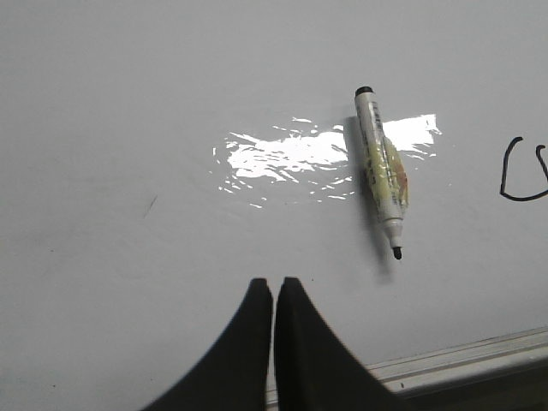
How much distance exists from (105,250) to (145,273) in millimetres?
32

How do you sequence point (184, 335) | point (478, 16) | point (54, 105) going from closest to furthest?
point (184, 335) → point (54, 105) → point (478, 16)

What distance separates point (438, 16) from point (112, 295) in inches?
14.01

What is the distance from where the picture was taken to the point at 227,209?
0.300 m

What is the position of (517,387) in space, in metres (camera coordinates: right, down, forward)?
(0.149, 0.122, 0.260)

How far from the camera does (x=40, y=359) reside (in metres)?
0.255

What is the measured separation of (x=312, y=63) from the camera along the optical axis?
356 mm

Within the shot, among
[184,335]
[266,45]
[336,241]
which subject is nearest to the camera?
[184,335]

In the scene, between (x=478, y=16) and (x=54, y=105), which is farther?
(x=478, y=16)

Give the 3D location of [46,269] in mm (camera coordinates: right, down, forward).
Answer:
(-148, 52, 277)

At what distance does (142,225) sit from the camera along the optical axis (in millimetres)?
292

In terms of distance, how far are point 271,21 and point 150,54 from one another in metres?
0.109

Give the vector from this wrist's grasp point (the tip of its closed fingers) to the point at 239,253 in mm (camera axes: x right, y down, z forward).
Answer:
(-24, 11, 171)

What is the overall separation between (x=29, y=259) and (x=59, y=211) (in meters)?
0.036

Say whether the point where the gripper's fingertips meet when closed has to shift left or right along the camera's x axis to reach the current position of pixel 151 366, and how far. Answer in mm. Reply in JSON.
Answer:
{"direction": "left", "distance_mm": 74}

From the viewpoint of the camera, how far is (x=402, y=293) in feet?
0.925

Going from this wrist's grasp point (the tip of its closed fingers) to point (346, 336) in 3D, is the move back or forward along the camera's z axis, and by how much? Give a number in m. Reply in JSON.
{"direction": "forward", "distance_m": 0.153}

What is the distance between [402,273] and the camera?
28.7 centimetres

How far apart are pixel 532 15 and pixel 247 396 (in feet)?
1.477

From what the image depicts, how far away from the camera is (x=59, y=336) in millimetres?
260

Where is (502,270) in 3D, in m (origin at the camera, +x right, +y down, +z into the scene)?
(0.156, 0.056, 0.292)

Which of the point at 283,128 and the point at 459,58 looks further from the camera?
the point at 459,58

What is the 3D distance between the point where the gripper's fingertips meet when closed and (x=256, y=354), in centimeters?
4.0

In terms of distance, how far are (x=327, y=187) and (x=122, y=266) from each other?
0.498 ft

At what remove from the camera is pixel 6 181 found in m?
0.299

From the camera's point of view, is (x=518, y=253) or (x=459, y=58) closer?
(x=518, y=253)

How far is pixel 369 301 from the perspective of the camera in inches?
10.97
